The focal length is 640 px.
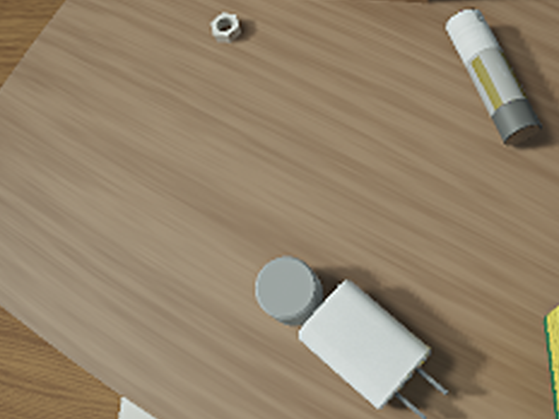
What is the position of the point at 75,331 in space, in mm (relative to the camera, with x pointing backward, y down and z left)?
(-283, 53, 95)

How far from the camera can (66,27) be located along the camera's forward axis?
341 mm

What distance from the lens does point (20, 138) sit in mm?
323

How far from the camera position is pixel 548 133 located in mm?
269

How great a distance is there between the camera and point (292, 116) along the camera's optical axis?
29.5 centimetres

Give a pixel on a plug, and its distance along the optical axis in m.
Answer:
(365, 345), 0.235 m

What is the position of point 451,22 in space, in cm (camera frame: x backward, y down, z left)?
(-28.0, -8.7, -7.6)

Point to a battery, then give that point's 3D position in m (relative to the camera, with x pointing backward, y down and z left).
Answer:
[492,78], at (-0.264, -0.058, -0.090)

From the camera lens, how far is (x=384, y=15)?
11.98 inches

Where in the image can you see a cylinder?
(287, 290)

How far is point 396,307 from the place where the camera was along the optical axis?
25.8 centimetres

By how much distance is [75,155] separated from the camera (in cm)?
31.2

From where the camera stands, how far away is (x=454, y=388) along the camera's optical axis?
0.243 m
